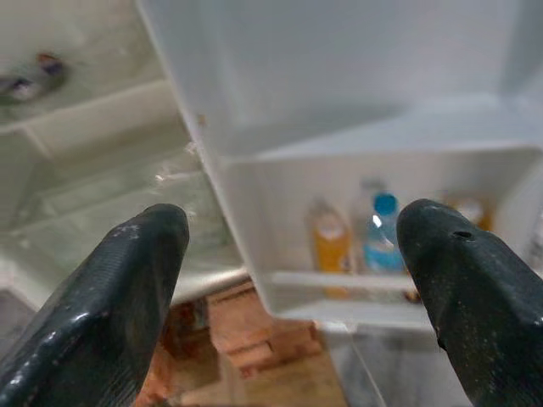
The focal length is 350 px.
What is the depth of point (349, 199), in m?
0.481
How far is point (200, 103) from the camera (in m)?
0.381
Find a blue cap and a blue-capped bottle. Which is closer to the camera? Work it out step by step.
Blue cap: at (385, 203), depth ≈ 45.6 cm
Blue-capped bottle: at (383, 259), depth ≈ 50.6 cm
Comparison: 45.6 < 50.6
Answer: blue cap
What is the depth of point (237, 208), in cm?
46.8
